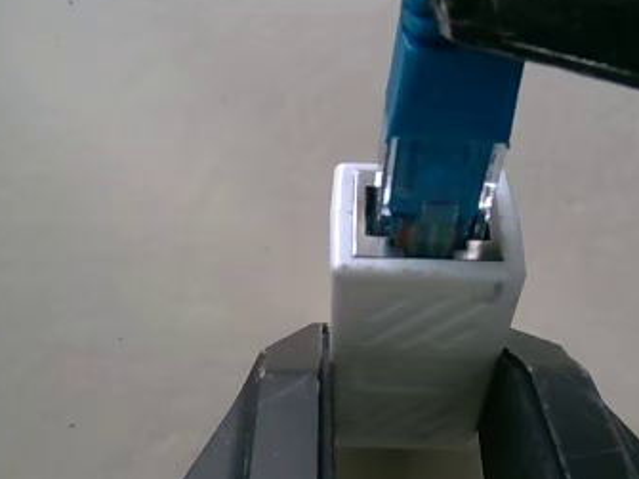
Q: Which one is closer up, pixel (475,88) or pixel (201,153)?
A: It's pixel (475,88).
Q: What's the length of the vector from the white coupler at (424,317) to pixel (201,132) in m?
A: It comes to 0.068 m.
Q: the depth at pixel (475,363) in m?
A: About 0.085 m from the camera.
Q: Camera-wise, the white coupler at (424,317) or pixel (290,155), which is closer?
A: Going with the white coupler at (424,317).
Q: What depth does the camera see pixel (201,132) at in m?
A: 0.134 m.
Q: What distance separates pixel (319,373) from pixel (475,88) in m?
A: Somewhere around 0.033 m.
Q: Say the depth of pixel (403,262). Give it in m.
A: About 0.079 m from the camera.
